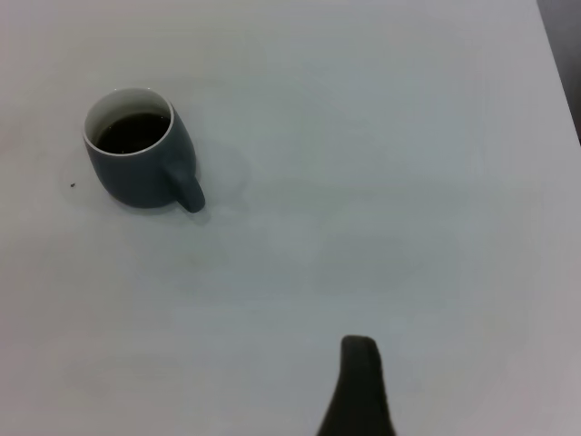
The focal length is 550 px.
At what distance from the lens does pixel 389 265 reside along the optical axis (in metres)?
0.52

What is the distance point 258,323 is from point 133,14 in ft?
1.40

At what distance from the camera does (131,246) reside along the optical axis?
52.5 centimetres

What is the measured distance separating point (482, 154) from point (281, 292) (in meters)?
0.26

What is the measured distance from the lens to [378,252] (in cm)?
52.5

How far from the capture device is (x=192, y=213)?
0.54 metres

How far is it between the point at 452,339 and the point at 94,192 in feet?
1.21

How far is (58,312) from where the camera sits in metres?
0.49

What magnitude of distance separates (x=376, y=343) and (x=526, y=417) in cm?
13.1

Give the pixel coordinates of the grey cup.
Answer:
[141,160]

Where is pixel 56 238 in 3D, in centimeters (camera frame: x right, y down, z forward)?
(-21.7, 1.5, 52.9)

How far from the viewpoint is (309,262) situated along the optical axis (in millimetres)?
519

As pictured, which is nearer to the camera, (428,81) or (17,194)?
(17,194)

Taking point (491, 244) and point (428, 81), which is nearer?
point (491, 244)

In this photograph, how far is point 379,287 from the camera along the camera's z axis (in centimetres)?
50.8

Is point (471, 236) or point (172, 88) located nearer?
point (471, 236)

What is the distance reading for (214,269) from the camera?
0.52 metres

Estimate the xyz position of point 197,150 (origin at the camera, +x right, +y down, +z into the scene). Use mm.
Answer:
(-93, -76, 583)
